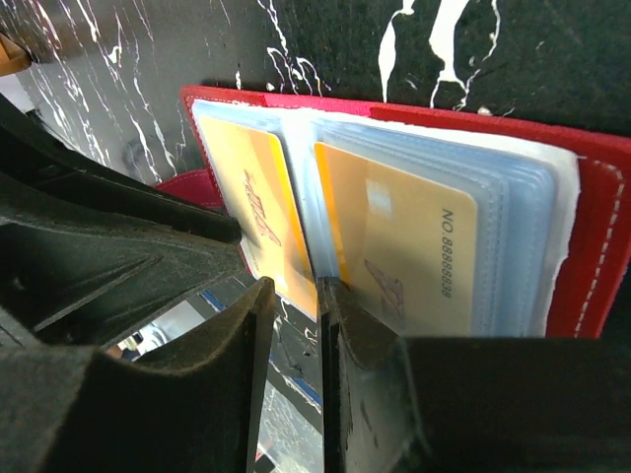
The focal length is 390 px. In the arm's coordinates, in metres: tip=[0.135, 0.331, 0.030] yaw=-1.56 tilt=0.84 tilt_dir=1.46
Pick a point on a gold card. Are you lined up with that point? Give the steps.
Gold card: at (404, 229)
Where the gripper would land if lowered vertically: (307, 275)
Error right in the picture ≈ 0.037 m
Error up in the picture ≈ 0.053 m
Picture right, in the arm's axes = (cos(yaw), sin(yaw)) = (cos(-1.56), sin(-1.56)) = (0.011, -1.000)
Picture up, in the arm's axes = (-sin(yaw), cos(yaw)) = (1.000, 0.011)
Move = error right * picture right + error up * picture up = 0.037 * (0.011, -1.000) + 0.053 * (1.000, 0.011) = (0.053, -0.036) m
Target = tip + move = (0.135, 0.331) + (0.053, -0.036) = (0.188, 0.295) m
Distance to move = sqrt(0.053^2 + (-0.036)^2) = 0.064 m
Lined up (within 0.02 m)? 0.064 >= 0.02, so no
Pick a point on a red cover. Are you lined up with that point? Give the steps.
Red cover: at (595, 266)
Where the gripper would land if lowered vertically: (307, 275)
Error right in the picture ≈ 0.074 m
Error up in the picture ≈ 0.066 m
Picture right, in the arm's axes = (cos(yaw), sin(yaw)) = (cos(-1.56), sin(-1.56)) = (0.011, -1.000)
Picture up, in the arm's axes = (-sin(yaw), cos(yaw)) = (1.000, 0.011)
Move = error right * picture right + error up * picture up = 0.074 * (0.011, -1.000) + 0.066 * (1.000, 0.011) = (0.067, -0.073) m
Target = tip + move = (0.135, 0.331) + (0.067, -0.073) = (0.202, 0.258) m
Distance to move = sqrt(0.067^2 + (-0.073)^2) = 0.099 m
Lined up (within 0.02 m)? 0.099 >= 0.02, so no
